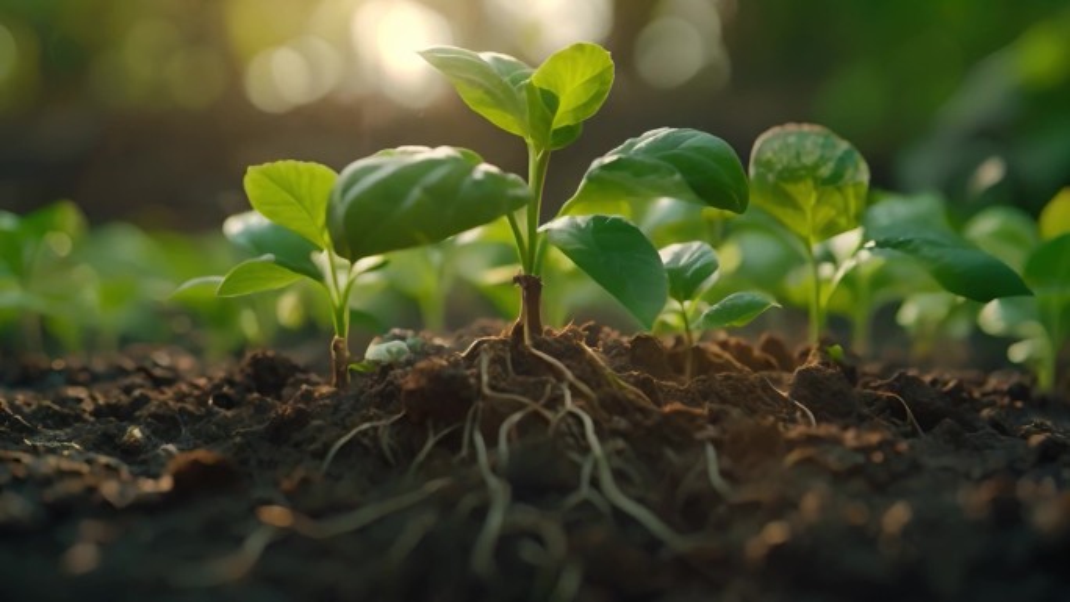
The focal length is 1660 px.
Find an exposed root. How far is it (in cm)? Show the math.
Location: (298, 526)
Edges: (172, 579), (451, 482)
Size in the image = √((451 - 172)² + (579 - 482)²) = 295 px
Real size ≈ 6.7 cm
Depth = focal length · real size / size in the image = 1660 · 6.7 / 295 = 37.7 cm
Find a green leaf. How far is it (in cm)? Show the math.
Location: (416, 199)
Edges: (327, 216), (523, 180)
Size in the image = √((523 - 327)² + (216 - 180)²) = 199 px
Real size ≈ 4.7 cm
Depth = focal length · real size / size in the image = 1660 · 4.7 / 199 = 39.2 cm
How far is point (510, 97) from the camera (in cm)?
45.4
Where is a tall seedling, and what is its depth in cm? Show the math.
Location: (603, 185)
Edges: (452, 47), (665, 301)
Size in the image = √((665 - 452)² + (301 - 47)²) = 331 px
Real size ≈ 8.9 cm
Depth = focal length · real size / size in the image = 1660 · 8.9 / 331 = 44.6 cm
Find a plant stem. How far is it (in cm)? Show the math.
Location: (532, 249)
Edges: (527, 341), (537, 147)
Size in the image = √((537 - 527)² + (341 - 147)²) = 194 px
Real size ≈ 5.4 cm
Depth = focal length · real size / size in the image = 1660 · 5.4 / 194 = 46.2 cm
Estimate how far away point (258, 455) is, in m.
0.445
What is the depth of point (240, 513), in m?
0.396
